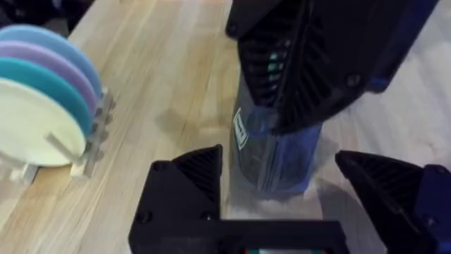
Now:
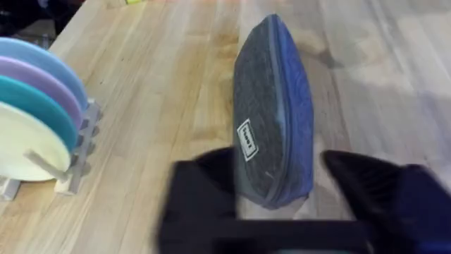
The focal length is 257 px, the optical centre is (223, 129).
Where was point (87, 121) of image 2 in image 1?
[100, 110]
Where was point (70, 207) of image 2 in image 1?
[84, 190]
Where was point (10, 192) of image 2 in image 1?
[29, 177]
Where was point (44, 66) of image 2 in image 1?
[60, 54]
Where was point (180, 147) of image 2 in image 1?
[189, 134]
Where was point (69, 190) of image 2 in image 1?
[84, 174]
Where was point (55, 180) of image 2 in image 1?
[70, 164]
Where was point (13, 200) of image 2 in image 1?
[31, 184]
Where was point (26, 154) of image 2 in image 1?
[45, 137]
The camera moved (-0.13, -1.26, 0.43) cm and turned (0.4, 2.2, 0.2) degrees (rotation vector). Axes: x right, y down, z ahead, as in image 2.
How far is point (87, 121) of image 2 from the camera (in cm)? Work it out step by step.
Same point in image 1: (100, 110)
Lens distortion: small
With the camera's turn undone = (100, 110) rotated by (-0.4, -2.2, -0.2) degrees = (88, 112)
Shift in y = 112 - 121 = -9 px, too small to triangulate
Estimated depth: about 31.5 cm
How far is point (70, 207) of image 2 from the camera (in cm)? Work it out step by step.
Same point in image 1: (84, 190)
Lens distortion: small
With the camera's turn undone = (84, 190) rotated by (-0.4, -2.2, -0.2) degrees = (71, 194)
Shift in y = 194 - 207 = -13 px
Pixels from centre = 194 - 129 = 65 px
Depth = (focal length * move down - pixels from centre * move ahead) / shift = (257 * (-1.26) - 65 * 0.43) / (-13) = (-323.82 - 27.95) / (-13) = -351.77 / (-13) = 27.1 cm
